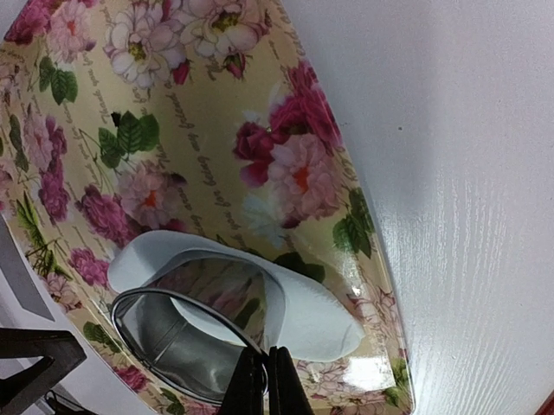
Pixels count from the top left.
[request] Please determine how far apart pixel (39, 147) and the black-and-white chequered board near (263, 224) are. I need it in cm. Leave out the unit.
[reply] Black-and-white chequered board not visible
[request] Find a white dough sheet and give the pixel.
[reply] (346, 316)
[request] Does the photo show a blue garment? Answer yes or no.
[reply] No
